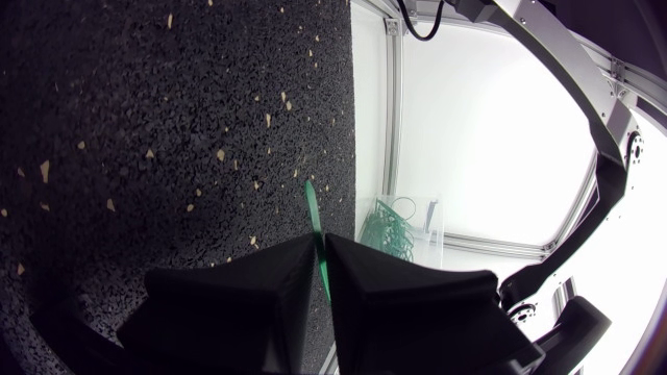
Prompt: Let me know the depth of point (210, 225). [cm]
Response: around 9.9 cm

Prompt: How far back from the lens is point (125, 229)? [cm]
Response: around 5.9 cm

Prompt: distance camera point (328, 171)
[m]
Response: around 0.230 m

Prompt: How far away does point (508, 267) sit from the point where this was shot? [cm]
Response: around 62.1 cm

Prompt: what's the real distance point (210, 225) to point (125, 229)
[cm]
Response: around 4.3 cm

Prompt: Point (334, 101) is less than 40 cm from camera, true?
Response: yes

